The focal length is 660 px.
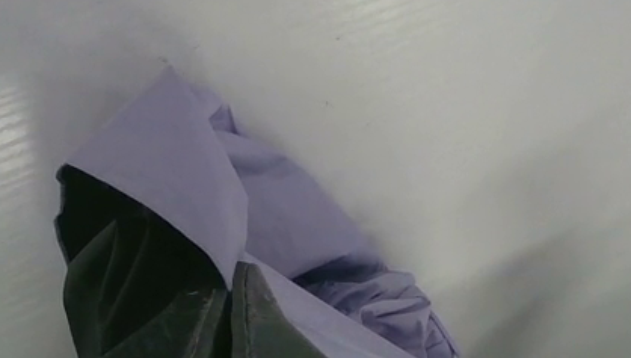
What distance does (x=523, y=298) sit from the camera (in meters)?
0.37

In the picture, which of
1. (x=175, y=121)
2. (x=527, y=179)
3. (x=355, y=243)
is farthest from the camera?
(x=527, y=179)

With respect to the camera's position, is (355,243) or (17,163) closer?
(17,163)

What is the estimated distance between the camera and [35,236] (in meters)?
0.22

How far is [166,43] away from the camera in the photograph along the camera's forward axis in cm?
21.1

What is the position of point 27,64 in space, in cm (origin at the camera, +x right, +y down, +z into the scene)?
(-8.7, -3.5, 19.2)

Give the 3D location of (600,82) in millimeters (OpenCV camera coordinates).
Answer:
(133, -45, 321)

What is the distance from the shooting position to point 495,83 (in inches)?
11.38

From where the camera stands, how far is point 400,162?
28.2 centimetres

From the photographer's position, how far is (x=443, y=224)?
0.31m

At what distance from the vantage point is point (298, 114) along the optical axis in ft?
0.81

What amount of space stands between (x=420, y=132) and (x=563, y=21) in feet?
0.26

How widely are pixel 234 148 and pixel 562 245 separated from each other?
8.40 inches

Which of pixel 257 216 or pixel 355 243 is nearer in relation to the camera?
pixel 257 216

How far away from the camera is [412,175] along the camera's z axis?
0.29 metres

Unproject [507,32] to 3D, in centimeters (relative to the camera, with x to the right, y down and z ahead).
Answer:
(7.9, -6.0, 28.0)

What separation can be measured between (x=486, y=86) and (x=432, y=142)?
0.108 ft

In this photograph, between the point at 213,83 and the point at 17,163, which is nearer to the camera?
the point at 17,163

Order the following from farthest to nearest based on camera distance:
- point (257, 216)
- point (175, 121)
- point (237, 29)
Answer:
point (257, 216), point (237, 29), point (175, 121)

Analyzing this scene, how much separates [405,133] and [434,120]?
1.5 cm

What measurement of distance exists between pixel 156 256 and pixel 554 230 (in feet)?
0.80

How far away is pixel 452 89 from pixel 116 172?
0.15 m

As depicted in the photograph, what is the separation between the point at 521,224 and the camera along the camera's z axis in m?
0.34
